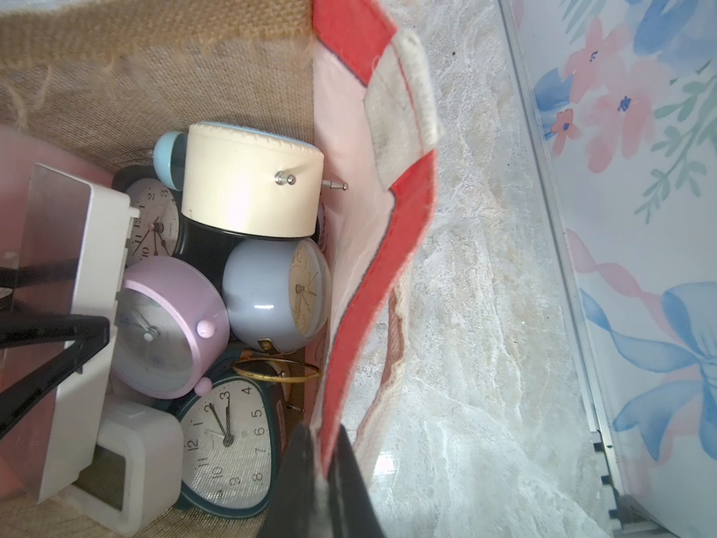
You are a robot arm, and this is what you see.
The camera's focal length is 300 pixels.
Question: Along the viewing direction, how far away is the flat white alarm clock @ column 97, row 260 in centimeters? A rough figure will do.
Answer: 14 centimeters

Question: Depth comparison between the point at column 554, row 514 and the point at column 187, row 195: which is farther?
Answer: the point at column 554, row 514

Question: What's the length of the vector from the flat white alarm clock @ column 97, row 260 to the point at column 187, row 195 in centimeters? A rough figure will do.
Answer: 6 centimeters

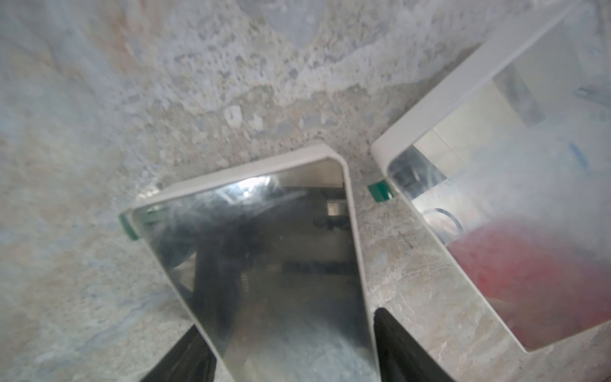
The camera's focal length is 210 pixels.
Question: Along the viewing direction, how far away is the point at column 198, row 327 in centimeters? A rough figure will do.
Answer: 7 centimeters

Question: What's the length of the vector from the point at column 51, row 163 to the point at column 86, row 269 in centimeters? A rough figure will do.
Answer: 4 centimeters

